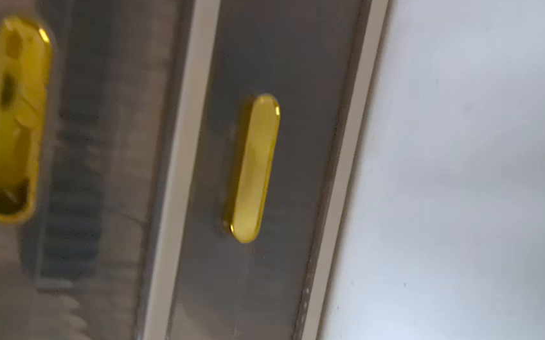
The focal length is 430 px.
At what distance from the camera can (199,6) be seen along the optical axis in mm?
146

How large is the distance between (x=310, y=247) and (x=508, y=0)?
109 millimetres

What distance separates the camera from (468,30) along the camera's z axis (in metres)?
0.158

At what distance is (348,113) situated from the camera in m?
0.182

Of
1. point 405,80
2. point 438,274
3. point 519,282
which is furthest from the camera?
point 405,80

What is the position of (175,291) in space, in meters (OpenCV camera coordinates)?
(-0.036, 0.042, 0.155)

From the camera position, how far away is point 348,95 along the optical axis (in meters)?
0.183

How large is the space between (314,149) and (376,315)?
6.8cm

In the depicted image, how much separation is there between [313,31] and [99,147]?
0.089 meters

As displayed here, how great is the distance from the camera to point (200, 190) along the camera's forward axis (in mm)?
158

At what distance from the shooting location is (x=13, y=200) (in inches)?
5.05

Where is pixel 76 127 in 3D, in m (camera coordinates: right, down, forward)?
(-0.059, -0.011, 0.135)

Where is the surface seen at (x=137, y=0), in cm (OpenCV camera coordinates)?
(-4.1, -4.7, 13.9)

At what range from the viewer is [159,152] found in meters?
0.148

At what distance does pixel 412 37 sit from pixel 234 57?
0.237ft

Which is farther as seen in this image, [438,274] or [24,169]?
[438,274]

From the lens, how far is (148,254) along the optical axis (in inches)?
5.88

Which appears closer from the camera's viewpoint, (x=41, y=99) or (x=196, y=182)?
(x=41, y=99)

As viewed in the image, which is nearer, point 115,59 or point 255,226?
point 115,59

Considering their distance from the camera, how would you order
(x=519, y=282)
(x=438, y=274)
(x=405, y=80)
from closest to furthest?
(x=519, y=282), (x=438, y=274), (x=405, y=80)

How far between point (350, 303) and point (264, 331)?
0.039 metres

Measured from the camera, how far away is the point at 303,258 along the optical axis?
18.5 cm

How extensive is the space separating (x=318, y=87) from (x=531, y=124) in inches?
3.01
